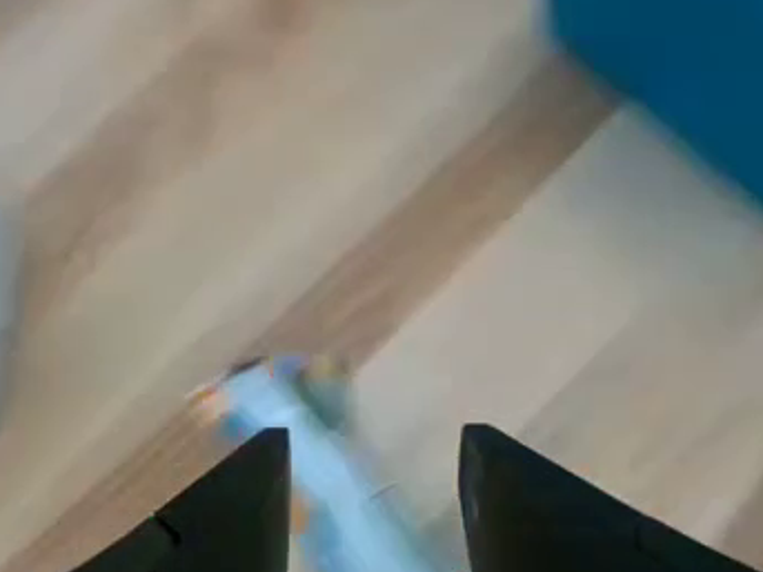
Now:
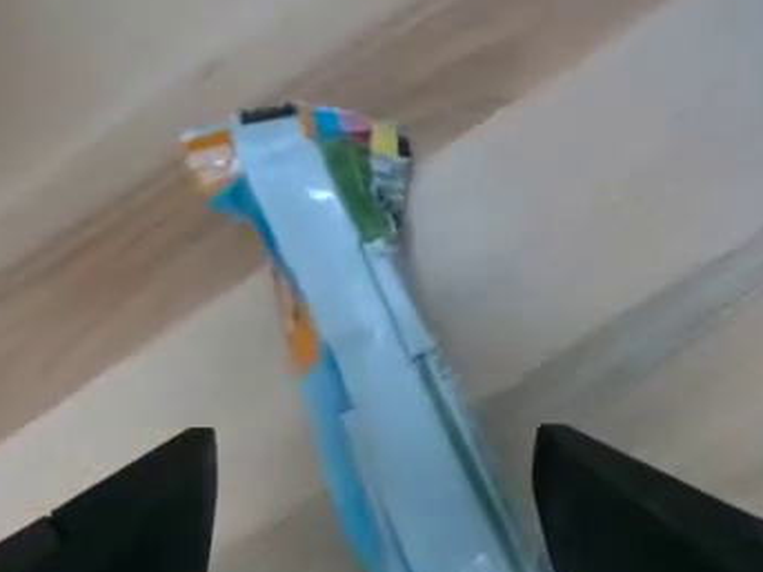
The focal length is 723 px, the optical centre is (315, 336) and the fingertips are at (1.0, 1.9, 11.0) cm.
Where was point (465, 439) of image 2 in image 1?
[420, 546]
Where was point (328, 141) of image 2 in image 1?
[288, 375]
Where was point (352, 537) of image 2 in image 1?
out of view
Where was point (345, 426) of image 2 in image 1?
[337, 557]
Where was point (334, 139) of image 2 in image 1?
[292, 373]
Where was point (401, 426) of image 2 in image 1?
[375, 547]
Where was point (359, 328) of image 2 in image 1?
[334, 487]
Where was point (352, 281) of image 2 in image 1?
[325, 459]
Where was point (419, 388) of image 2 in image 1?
[382, 516]
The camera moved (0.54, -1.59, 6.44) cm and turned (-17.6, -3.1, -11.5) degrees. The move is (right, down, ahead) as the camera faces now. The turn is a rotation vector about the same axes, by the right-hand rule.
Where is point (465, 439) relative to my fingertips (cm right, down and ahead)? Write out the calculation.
In image 1: (420, 546)
Lens distortion: small
Without the rotation = (420, 546) rotated by (17.6, 3.1, 11.5) degrees = (434, 340)
Disparity in y = 340 - 439 = -99 px
Pixels from centre = 340 - 336 = 4 px
Depth = (focal length × move down - pixels from centre × move ahead) / disparity = (723 × (-1.59) - 4 × 6.44) / (-99) = (-1149.57 - 25.76) / (-99) = -1175.33 / (-99) = 11.9 cm
Right of the camera = (x - centre x) × depth / focal length = (465 - 315) × 11.9 / 723 = 2.5 cm
Down from the camera = (y - centre y) × depth / focal length = (439 - 336) × 11.9 / 723 = 1.7 cm
From the fingertips = (right, down, depth) - fingertips = (2.5, 1.7, 11.9) - (1.0, 1.9, 11.0) = (1.5, -0.2, 0.9) cm
If I closed now, would that point be between the fingertips? maybe
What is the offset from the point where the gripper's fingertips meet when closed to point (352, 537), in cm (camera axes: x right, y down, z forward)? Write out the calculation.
In image 1: out of view, so can't triangulate
Depth by eye ≈ 13.6 cm
Right of the camera = (x - centre x) × depth / focal length = (352 - 315) × 13.6 / 723 = 0.7 cm
Down from the camera = (y - centre y) × depth / focal length = (537 - 336) × 13.6 / 723 = 3.8 cm
From the fingertips = (right, down, depth) - fingertips = (0.7, 3.8, 13.6) - (1.0, 1.9, 11.0) = (-0.3, 1.9, 2.6) cm
If I closed now, would that point be between the fingertips? no
